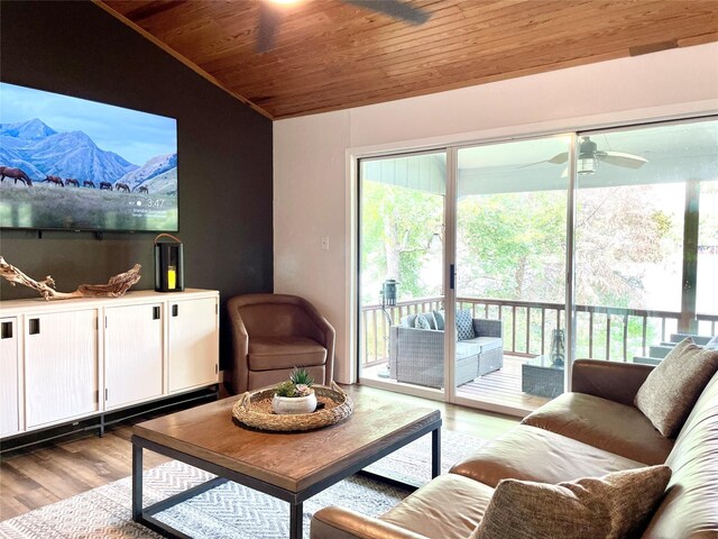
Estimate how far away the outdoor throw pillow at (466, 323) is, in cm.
402.7
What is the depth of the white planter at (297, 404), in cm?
224.8
